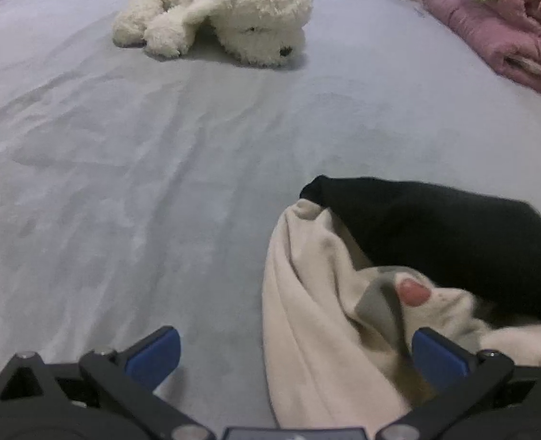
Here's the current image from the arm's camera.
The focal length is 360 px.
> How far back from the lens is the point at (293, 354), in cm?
It's about 17.5 cm away.
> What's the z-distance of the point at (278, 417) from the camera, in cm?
Estimated at 15.7 cm.
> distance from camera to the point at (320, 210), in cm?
About 23.8 cm from the camera.
